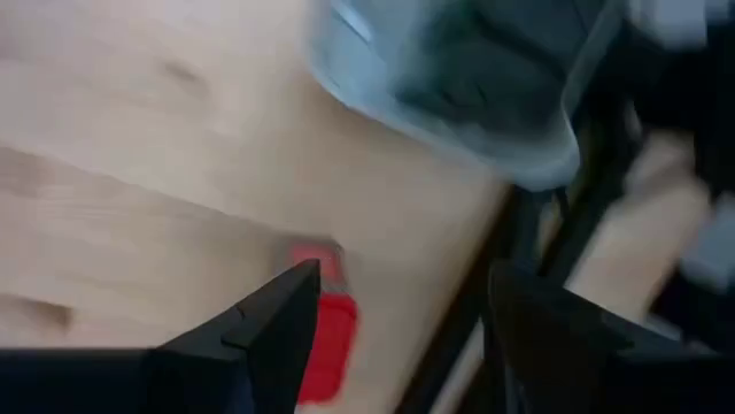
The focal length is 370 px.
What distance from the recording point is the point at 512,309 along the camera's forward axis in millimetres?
90

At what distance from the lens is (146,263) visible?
0.789ft

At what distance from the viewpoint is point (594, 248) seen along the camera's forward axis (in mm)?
300

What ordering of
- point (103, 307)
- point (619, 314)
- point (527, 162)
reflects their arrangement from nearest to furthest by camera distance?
point (527, 162), point (103, 307), point (619, 314)

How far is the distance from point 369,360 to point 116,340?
0.181 meters

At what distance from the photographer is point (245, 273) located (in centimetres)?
25.4

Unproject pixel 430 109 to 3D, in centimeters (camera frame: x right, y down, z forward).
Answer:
(2.8, -4.4, 16.8)

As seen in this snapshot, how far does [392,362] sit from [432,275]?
82 mm

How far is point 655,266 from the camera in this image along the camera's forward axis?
0.316m

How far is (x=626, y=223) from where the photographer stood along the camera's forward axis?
29.7 cm

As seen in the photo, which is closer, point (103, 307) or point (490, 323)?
point (103, 307)

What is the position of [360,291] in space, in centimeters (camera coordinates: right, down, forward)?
(-0.6, 6.2, 27.5)

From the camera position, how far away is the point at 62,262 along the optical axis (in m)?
0.231

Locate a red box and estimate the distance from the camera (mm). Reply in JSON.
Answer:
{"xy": [327, 344], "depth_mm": 186}

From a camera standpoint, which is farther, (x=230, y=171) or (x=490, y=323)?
(x=490, y=323)

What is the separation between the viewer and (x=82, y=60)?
20.0 centimetres

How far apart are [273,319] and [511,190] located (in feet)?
0.785
